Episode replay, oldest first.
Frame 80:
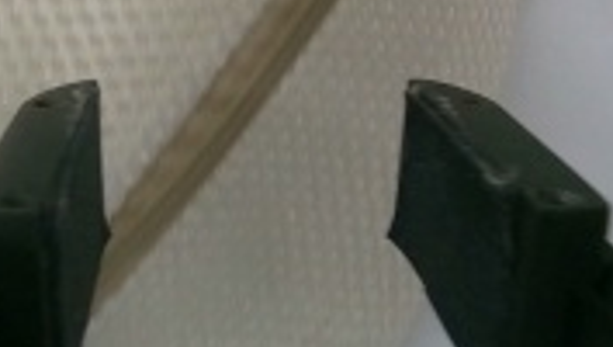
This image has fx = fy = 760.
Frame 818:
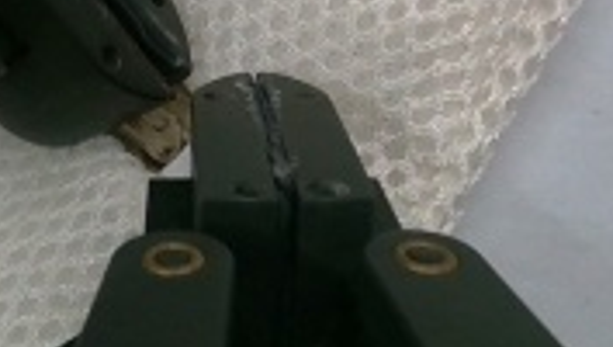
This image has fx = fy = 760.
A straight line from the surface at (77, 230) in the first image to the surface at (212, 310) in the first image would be nine centimetres long.
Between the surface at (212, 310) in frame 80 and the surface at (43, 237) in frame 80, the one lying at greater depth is the surface at (212, 310) in frame 80.
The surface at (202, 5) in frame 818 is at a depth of ten centimetres.
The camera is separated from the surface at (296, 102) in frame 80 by sixteen centimetres.
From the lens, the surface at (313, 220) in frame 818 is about seven centimetres away.
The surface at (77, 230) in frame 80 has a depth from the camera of eight centimetres.
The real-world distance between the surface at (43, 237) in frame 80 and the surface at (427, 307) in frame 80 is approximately thirteen centimetres.
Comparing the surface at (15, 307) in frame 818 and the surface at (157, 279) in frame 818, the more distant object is the surface at (15, 307) in frame 818.
